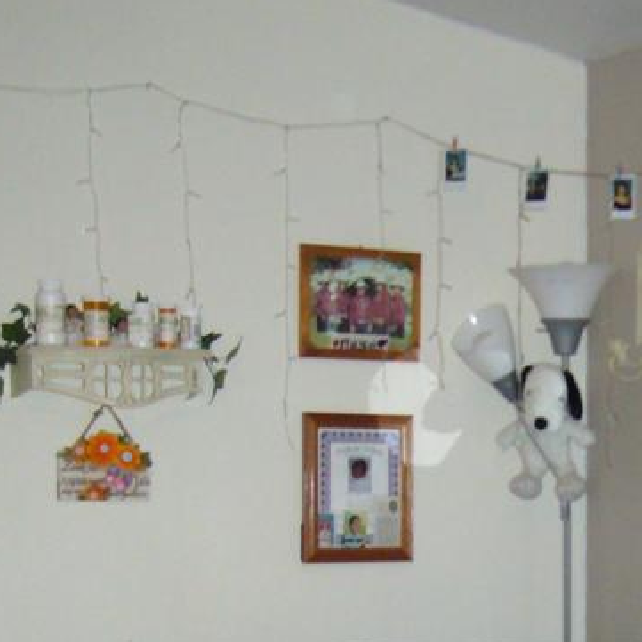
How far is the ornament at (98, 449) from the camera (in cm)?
372.2
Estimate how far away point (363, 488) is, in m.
4.031
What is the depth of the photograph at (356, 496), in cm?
404.2
